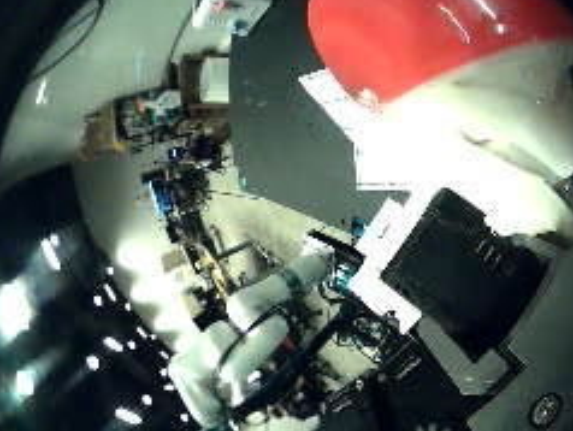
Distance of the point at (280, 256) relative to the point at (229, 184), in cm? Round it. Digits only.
146
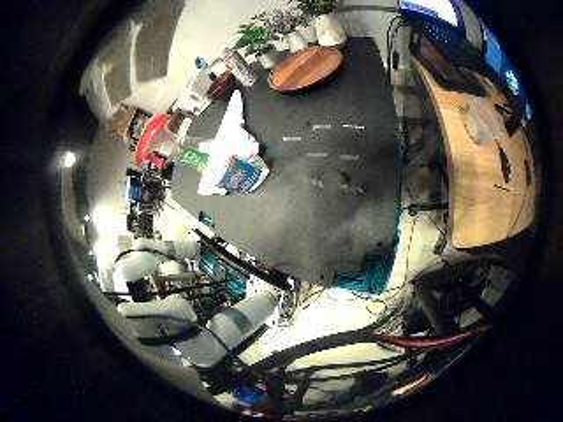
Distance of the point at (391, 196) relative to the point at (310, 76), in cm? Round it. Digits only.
37
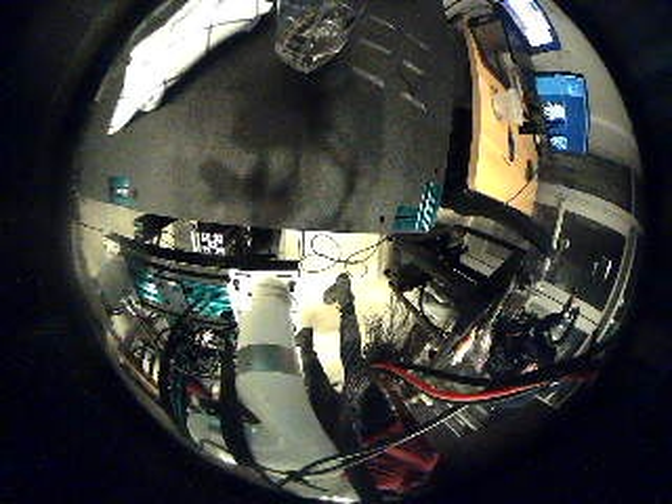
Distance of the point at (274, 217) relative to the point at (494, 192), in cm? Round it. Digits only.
56
